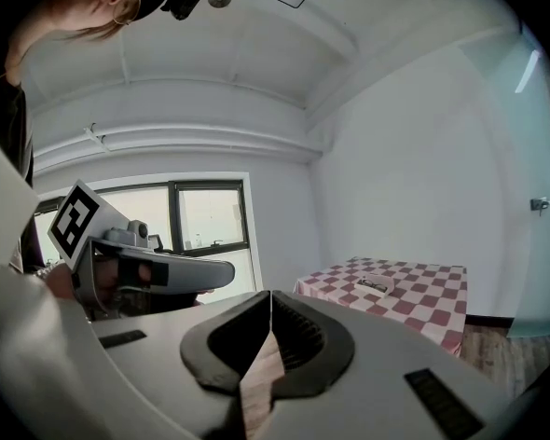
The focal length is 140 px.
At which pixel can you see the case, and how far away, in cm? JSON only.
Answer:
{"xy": [376, 284], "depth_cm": 54.0}

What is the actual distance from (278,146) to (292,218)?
3.140 ft

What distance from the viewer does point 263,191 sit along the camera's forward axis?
5.750 ft

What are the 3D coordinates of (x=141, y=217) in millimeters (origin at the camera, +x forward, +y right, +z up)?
(1266, -1565, 26)

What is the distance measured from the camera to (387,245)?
49.51 inches

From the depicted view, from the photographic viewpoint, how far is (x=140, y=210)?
126.6 cm

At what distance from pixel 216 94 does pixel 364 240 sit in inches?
105.10

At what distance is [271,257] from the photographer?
5.625 ft

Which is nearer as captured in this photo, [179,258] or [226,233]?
[179,258]

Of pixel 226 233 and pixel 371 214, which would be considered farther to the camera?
pixel 226 233

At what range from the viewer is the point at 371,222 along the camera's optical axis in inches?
55.29

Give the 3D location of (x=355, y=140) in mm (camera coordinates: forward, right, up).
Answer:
(1433, 974, 956)

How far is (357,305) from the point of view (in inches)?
18.11

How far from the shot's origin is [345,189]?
5.462 feet

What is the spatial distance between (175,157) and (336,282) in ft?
6.075

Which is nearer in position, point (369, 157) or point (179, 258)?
point (179, 258)

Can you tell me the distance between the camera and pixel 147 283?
0.088 meters

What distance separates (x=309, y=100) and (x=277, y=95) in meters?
0.588
